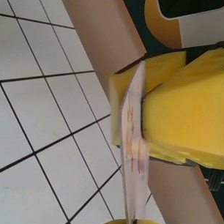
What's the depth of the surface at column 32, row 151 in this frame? ~37.1 cm.
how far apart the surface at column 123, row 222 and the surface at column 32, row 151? ~30.3 cm.
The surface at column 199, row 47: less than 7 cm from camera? No.
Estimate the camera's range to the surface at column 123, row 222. ~8.6 cm.
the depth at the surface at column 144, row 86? ~10.6 cm.
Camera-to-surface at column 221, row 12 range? ~16.0 cm.
